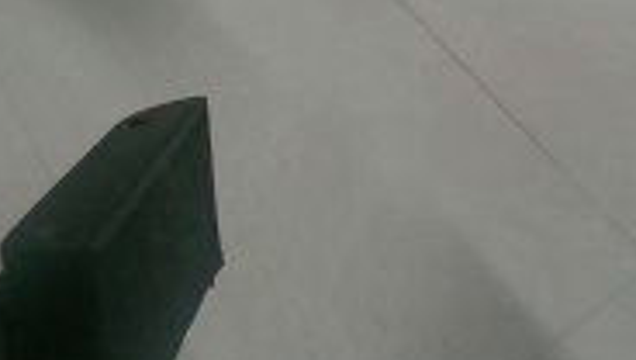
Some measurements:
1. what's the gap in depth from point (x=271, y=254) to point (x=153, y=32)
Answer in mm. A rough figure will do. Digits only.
30
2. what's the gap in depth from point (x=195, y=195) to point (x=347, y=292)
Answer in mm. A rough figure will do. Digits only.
62
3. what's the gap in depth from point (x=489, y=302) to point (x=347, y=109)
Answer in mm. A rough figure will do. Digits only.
24
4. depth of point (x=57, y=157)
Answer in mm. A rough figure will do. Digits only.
175
